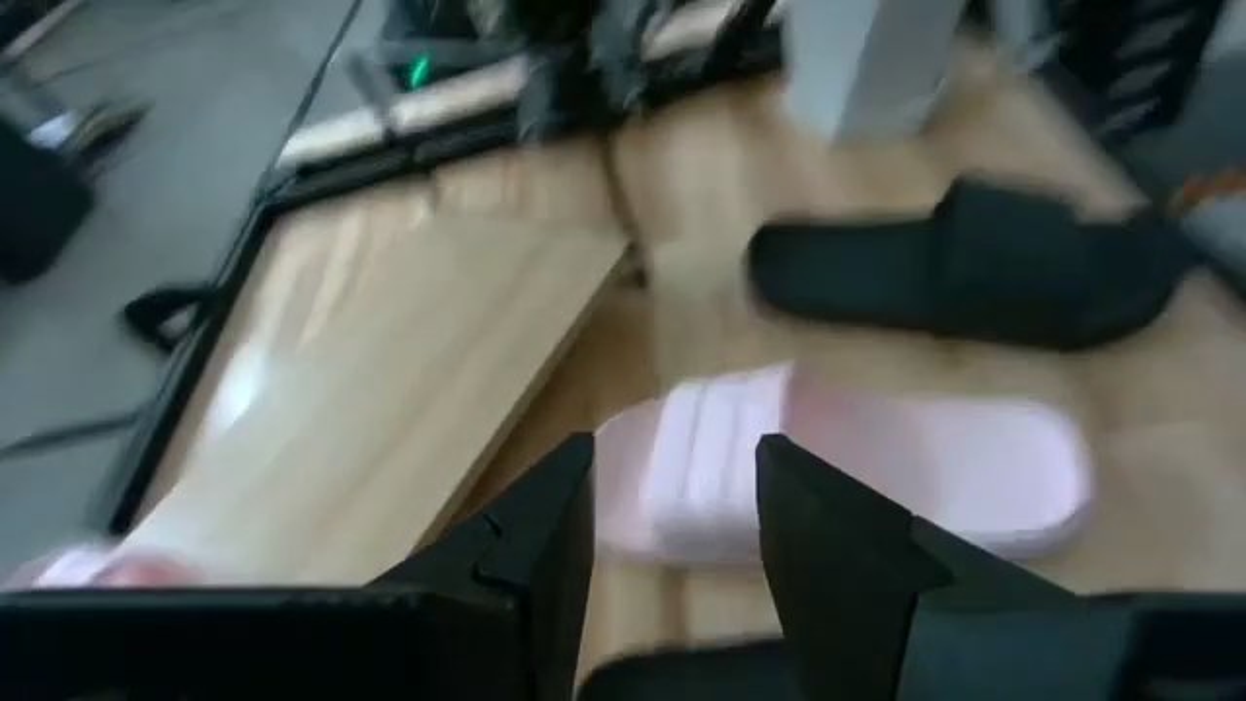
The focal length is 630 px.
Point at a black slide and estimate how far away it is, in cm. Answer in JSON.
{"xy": [1001, 273], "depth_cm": 34.1}
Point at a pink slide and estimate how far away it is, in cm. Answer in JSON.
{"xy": [980, 460], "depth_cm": 32.0}
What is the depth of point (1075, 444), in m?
0.299
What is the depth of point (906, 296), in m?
0.379
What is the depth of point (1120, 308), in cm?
33.6
